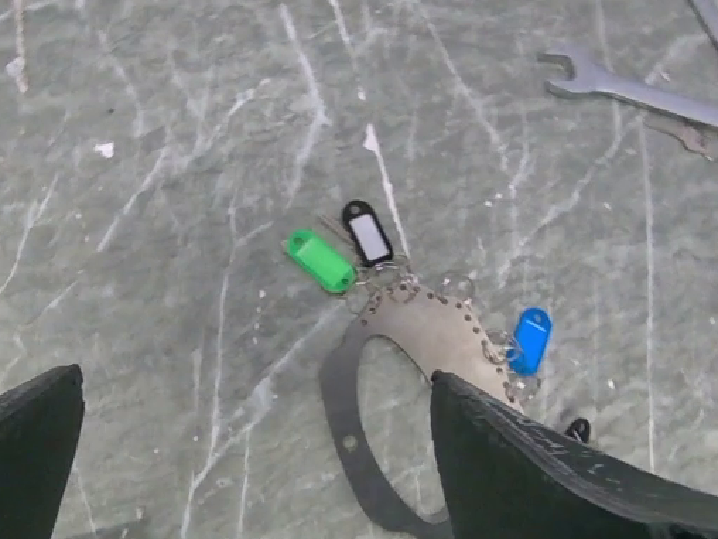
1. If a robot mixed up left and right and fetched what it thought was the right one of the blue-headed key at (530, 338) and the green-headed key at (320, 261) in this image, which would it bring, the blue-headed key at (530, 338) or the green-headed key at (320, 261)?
the green-headed key
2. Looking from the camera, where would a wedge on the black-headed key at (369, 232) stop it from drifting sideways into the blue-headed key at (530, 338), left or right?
right
